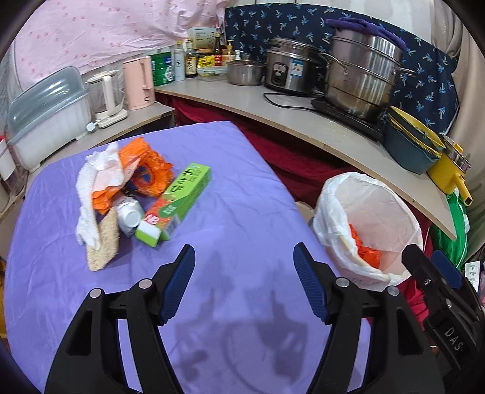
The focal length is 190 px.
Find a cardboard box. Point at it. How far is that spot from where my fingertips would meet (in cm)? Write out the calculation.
Where the fingertips would meet: pixel (243, 245), depth ≈ 13.1 cm
Cardboard box: pixel (160, 220), depth ≈ 24.0 cm
Ahead = object depth − fingertip depth = 24.0 − 13.1 = 10.9 cm
Right of the fingertips ≈ -11.5 cm
Down from the fingertips ≈ -0.1 cm
Straight-line distance = √(ahead² + right² + down²) = √(10.9² + (-11.5)² + (-0.1)²) = 15.8 cm
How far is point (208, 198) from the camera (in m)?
0.315
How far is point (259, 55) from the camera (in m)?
0.942
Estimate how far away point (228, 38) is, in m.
0.936
